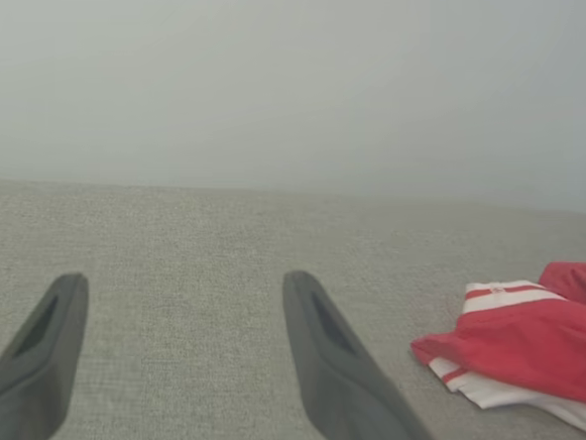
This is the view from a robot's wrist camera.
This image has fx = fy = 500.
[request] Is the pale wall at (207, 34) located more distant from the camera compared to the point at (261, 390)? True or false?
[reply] True.
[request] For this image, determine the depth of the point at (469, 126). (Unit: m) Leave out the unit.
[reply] 0.654
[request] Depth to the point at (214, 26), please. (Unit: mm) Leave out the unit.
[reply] 528
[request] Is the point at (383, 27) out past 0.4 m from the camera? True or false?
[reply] True.
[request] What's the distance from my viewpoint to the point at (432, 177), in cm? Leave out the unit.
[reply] 67.9
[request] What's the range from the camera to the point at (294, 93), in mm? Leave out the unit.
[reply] 584
